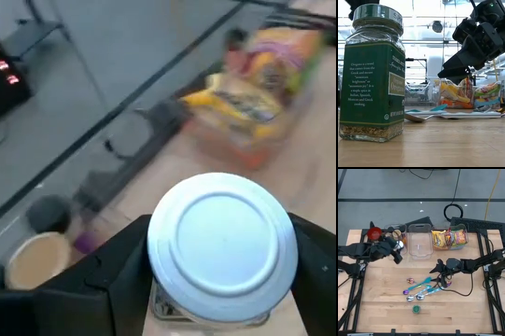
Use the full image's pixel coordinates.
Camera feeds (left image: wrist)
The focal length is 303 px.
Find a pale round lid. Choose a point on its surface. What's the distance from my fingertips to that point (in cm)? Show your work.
Where the fingertips would meet: pixel (214, 224), depth ≈ 11.0 cm
Pale round lid: pixel (222, 245), depth ≈ 8.3 cm
Forward = object depth − fingertip depth = 8.3 − 11.0 = -2.7 cm
Right of the fingertips ≈ 0.0 cm
Down from the fingertips ≈ 0.1 cm
Distance = √(forward² + right² + down²) = √((-2.7)² + 0.0² + 0.1²) = 2.7 cm
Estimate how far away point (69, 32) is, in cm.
281.7
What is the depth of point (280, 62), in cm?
41.3
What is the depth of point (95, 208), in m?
0.436
